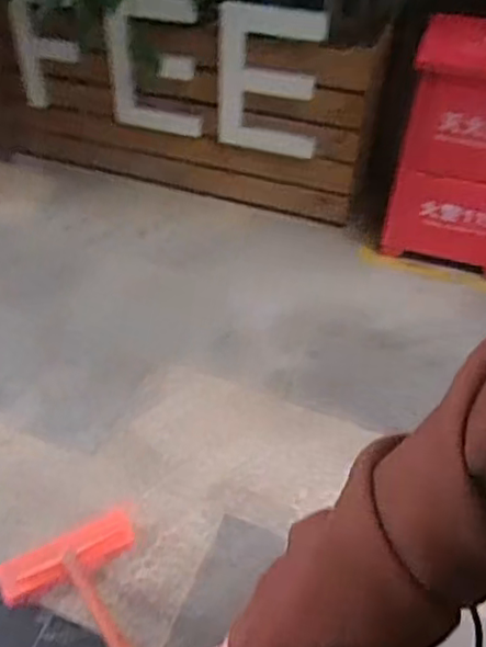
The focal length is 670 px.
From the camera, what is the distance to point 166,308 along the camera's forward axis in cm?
155.3

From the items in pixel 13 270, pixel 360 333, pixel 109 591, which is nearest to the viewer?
pixel 109 591

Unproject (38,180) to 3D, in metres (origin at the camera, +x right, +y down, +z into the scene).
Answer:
(-0.614, -0.429, 1.967)

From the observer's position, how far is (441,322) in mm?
1607

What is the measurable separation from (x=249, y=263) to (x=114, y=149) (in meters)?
0.559

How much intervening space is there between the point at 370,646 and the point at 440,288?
1.431 m

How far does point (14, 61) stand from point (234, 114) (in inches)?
23.68

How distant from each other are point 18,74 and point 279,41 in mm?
703

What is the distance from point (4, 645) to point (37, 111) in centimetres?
137.0

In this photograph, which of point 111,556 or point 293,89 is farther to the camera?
point 293,89

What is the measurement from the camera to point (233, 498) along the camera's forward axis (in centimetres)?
130.2

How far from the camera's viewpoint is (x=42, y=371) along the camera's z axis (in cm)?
147.1

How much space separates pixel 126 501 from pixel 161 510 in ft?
0.227

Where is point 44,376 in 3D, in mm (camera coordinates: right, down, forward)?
(-446, 120, 1462)

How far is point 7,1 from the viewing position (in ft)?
5.222

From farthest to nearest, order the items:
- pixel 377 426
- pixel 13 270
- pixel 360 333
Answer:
pixel 13 270, pixel 360 333, pixel 377 426

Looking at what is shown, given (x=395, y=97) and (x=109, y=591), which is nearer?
(x=109, y=591)

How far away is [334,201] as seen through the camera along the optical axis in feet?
5.816

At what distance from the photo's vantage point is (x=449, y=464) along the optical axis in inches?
12.99

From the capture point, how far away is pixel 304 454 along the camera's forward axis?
1361 millimetres

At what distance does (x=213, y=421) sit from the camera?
4.588 feet

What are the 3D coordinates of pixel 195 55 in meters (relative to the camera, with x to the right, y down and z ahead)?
(-0.118, -0.646, 1.633)
